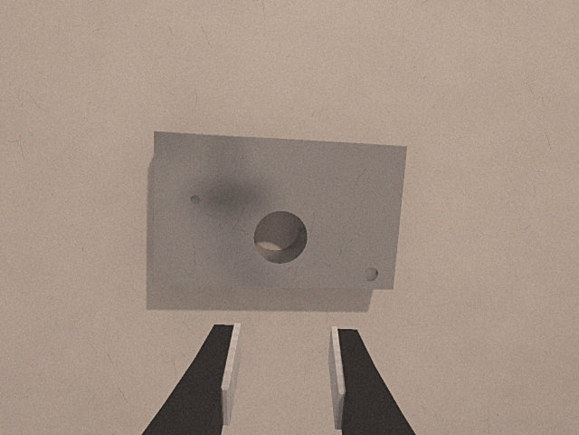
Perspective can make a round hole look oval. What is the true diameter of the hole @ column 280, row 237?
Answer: 0.033 m
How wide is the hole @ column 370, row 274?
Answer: 0.009 m
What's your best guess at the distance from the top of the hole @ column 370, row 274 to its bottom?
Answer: 0.003 m
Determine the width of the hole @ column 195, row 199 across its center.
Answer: 0.005 m
